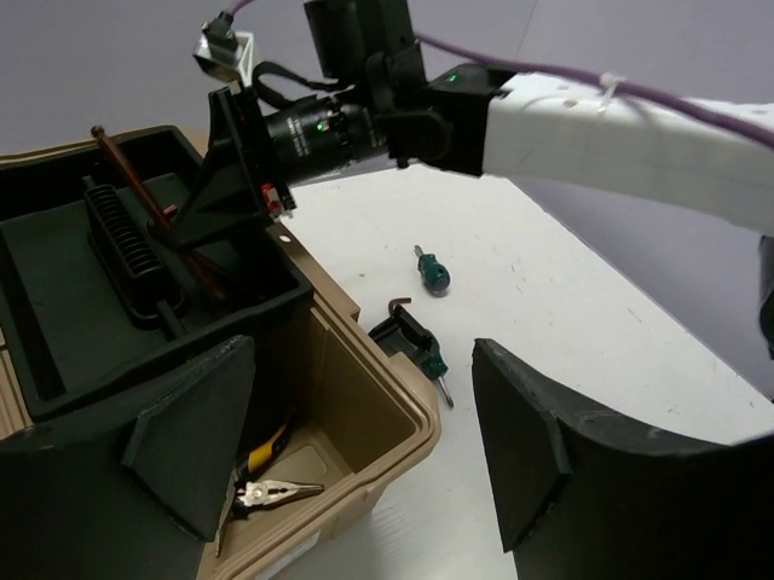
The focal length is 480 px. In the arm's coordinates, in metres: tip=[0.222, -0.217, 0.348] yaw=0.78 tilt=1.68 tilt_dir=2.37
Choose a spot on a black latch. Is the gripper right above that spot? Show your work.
Black latch: at (403, 329)
Going straight down, the gripper lands at: (311, 532)
Error right in the image ≈ 0.064 m
Error up in the image ≈ 0.186 m
Image right, in the arm's axes = (cos(yaw), sin(yaw)) = (cos(0.78), sin(0.78)) = (0.711, 0.703)
Image up, in the arm's axes = (-sin(yaw), cos(yaw)) = (-0.703, 0.711)
Move = error right * image right + error up * image up = 0.064 * (0.711, 0.703) + 0.186 * (-0.703, 0.711) = (-0.085, 0.177) m
Goal = tip + move = (0.222, -0.217) + (-0.085, 0.177) = (0.137, -0.040) m
Distance to move = sqrt((-0.085)^2 + 0.177^2) = 0.196 m
Lined up (within 0.02 m)? 0.196 >= 0.02, so no
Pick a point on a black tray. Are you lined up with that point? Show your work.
Black tray: at (55, 314)
Going straight down, the gripper lands at: (311, 532)
Error right in the image ≈ -0.224 m
Error up in the image ≈ 0.166 m
Image right, in the arm's axes = (cos(yaw), sin(yaw)) = (cos(0.78), sin(0.78)) = (0.711, 0.703)
Image up, in the arm's axes = (-sin(yaw), cos(yaw)) = (-0.703, 0.711)
Move = error right * image right + error up * image up = -0.224 * (0.711, 0.703) + 0.166 * (-0.703, 0.711) = (-0.276, -0.039) m
Goal = tip + move = (0.222, -0.217) + (-0.276, -0.039) = (-0.054, -0.256) m
Distance to move = sqrt((-0.276)^2 + (-0.039)^2) = 0.279 m
Lined up (within 0.02 m)? 0.279 >= 0.02, so no
